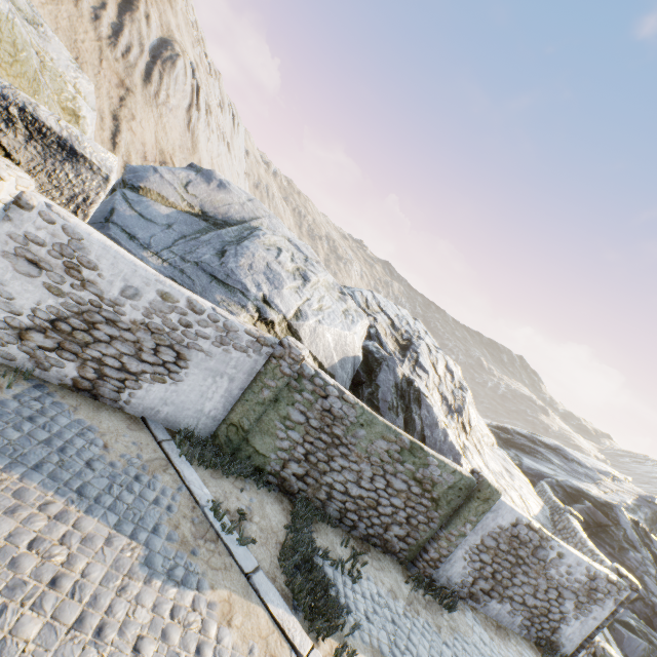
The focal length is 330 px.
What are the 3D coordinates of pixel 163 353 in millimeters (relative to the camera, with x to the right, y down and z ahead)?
(-3482, 531, 6941)

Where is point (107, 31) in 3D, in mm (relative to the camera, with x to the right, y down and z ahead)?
(-15868, -21317, 23562)

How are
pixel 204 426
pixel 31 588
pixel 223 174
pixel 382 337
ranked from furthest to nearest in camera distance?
pixel 223 174 > pixel 382 337 > pixel 204 426 > pixel 31 588

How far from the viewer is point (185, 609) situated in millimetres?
4586

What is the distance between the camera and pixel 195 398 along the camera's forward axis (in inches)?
294

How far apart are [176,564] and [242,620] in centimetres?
131

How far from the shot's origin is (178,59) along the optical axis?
28219 mm

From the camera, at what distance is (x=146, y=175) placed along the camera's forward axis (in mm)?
10164

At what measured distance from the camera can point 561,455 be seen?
2586 centimetres

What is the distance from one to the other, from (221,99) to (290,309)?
6627cm

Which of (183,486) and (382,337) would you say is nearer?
(183,486)

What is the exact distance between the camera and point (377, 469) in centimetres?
828

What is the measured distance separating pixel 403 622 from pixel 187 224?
37.9 ft

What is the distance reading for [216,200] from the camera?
11.9 m

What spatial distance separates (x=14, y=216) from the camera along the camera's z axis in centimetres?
551

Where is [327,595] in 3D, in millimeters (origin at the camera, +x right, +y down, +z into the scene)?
(-10, 5015, 6160)

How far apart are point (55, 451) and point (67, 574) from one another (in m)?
2.04

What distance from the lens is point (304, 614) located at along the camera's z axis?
225 inches

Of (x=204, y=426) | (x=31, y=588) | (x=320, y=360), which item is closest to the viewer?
(x=31, y=588)

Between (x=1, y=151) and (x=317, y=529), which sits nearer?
(x=1, y=151)

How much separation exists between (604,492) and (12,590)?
97.8 ft

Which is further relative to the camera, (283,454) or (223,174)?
(223,174)

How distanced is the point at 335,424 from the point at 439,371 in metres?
11.9
